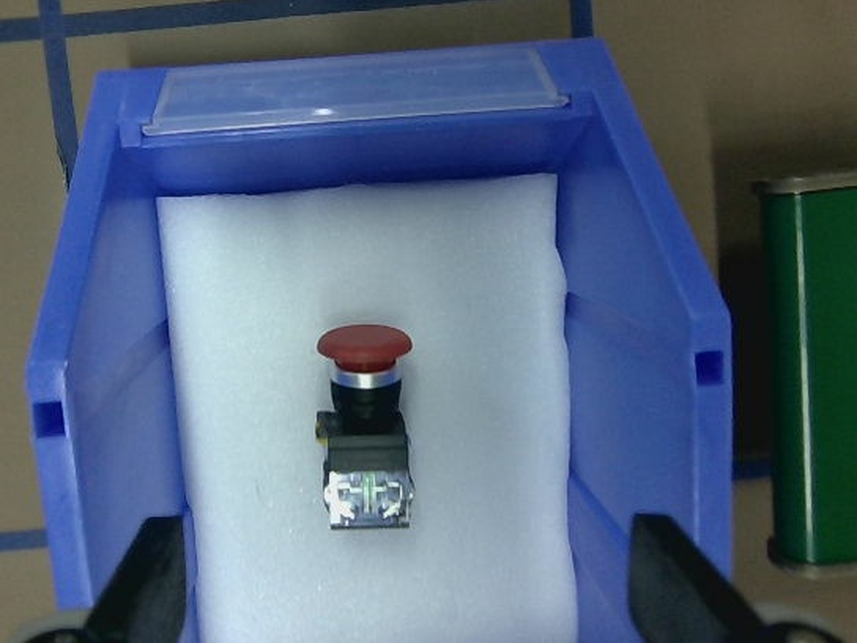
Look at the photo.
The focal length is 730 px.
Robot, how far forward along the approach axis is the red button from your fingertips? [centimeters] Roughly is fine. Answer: ~13 cm
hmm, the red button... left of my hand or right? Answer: Left
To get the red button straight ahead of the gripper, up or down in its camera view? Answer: Up
